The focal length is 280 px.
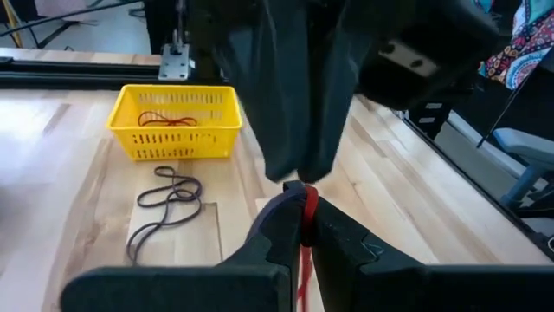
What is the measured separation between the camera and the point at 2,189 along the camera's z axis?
0.952ft

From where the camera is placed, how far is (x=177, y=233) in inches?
10.92

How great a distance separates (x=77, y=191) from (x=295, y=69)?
32.0 centimetres

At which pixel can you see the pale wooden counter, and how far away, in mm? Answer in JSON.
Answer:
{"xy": [70, 199], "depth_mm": 291}

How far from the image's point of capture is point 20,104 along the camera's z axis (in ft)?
1.350

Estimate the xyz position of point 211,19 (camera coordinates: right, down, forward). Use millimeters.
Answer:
(-26, -54, 109)

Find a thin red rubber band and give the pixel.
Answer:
[305, 247]

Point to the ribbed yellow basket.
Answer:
[176,121]

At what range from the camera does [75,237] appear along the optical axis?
25.9 cm

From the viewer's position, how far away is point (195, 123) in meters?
0.427

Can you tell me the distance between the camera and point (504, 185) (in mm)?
1819

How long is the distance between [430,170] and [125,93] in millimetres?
451

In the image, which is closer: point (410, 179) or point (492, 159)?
point (410, 179)

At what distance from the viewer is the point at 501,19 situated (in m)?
0.603

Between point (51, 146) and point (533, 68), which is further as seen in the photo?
point (533, 68)

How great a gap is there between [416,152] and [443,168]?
0.151ft

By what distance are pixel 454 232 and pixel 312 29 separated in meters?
0.327

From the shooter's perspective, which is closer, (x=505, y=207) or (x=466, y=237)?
(x=466, y=237)

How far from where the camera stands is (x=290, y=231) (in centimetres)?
7.4

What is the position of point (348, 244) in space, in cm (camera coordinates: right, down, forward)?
(1.7, 2.1, 6.7)
